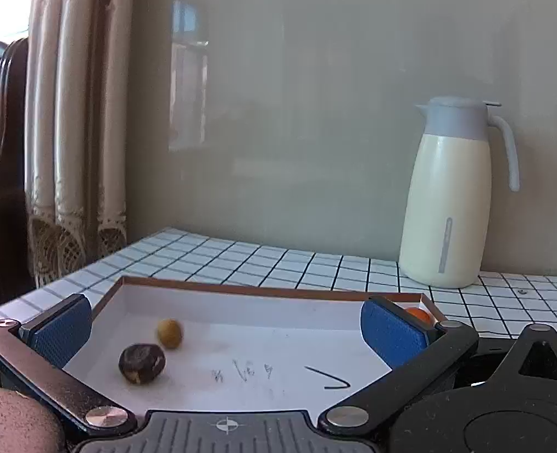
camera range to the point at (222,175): 30 in
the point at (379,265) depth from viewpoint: 26 in
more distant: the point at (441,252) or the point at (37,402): the point at (441,252)
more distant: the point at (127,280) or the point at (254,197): the point at (254,197)
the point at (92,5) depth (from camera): 25 in
